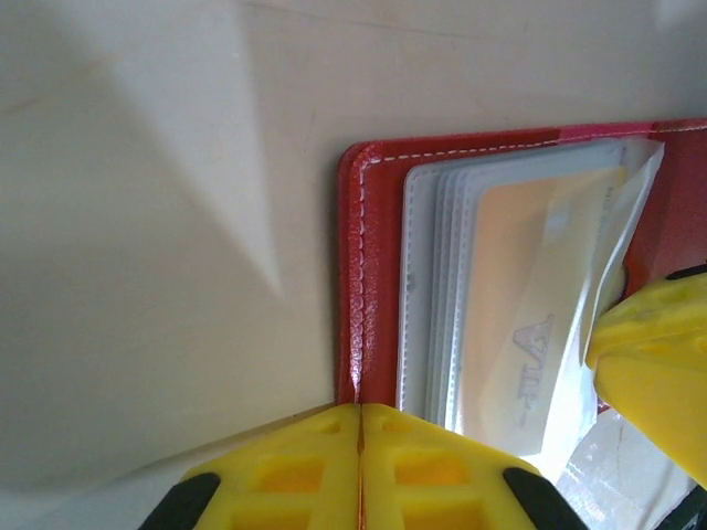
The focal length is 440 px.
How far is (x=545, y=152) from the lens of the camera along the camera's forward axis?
9.4cm

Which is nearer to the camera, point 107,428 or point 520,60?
point 107,428

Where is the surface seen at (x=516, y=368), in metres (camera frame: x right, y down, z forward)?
(0.042, 0.027, 0.113)

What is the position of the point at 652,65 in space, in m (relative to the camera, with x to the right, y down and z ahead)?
(0.081, -0.054, 0.117)

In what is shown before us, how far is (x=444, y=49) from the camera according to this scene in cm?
7.9

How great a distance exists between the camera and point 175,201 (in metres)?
0.062

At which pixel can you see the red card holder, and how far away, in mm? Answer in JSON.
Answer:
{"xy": [377, 265], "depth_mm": 79}

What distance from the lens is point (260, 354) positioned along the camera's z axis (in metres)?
0.077

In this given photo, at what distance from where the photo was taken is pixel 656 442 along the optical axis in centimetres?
10.9

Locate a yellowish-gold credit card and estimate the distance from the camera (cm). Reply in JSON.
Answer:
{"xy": [519, 309], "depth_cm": 10.5}

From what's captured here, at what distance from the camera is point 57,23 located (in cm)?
4.9

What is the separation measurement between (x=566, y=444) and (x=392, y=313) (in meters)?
0.110

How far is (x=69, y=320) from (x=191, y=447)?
0.031 metres

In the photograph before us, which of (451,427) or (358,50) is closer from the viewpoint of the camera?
(358,50)

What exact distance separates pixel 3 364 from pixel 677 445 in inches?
5.33

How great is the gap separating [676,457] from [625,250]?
0.056 metres

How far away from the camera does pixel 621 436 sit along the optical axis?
19.6 centimetres

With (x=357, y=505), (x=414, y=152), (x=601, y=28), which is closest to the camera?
(x=357, y=505)

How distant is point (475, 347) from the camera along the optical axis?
100 millimetres
